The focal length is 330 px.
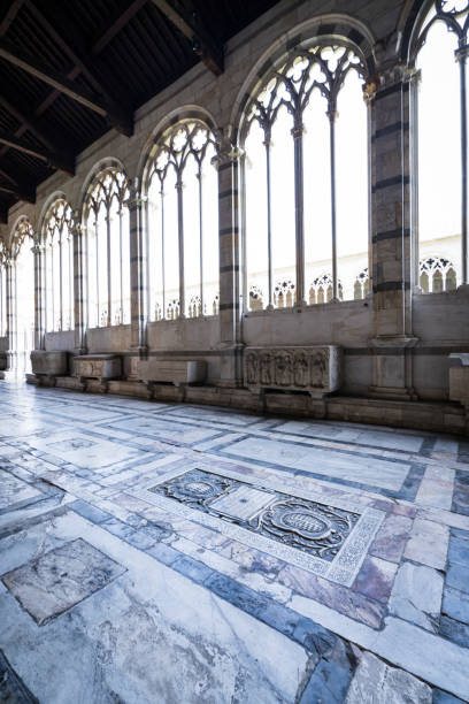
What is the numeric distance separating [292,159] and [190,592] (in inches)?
265

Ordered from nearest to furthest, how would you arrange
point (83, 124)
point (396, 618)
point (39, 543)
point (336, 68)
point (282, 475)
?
point (396, 618) < point (39, 543) < point (282, 475) < point (336, 68) < point (83, 124)

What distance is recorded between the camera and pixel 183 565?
1.76m

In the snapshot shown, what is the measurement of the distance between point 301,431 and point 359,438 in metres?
0.76

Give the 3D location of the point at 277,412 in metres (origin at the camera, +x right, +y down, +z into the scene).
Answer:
(0.75, 1.05, 5.76)

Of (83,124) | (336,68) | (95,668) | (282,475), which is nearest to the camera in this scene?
(95,668)

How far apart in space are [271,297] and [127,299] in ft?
20.6

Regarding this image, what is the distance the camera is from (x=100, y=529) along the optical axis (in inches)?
83.0

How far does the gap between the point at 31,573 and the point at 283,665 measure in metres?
1.33

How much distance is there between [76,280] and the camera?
10875mm

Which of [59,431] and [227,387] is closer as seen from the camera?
[59,431]

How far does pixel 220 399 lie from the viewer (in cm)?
663

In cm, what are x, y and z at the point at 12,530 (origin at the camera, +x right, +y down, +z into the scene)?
(-142, 114, 210)

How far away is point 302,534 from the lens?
2.06m

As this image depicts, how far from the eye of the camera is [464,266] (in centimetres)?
452

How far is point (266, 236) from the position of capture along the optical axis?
656 centimetres

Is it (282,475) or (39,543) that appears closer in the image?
(39,543)

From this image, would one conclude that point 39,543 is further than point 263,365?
No

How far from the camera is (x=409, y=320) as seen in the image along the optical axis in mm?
4902

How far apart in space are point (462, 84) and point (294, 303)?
377 centimetres

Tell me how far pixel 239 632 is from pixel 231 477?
1624mm

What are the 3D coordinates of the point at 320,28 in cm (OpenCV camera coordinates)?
(147, -555, 565)

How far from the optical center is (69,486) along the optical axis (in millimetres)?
2797
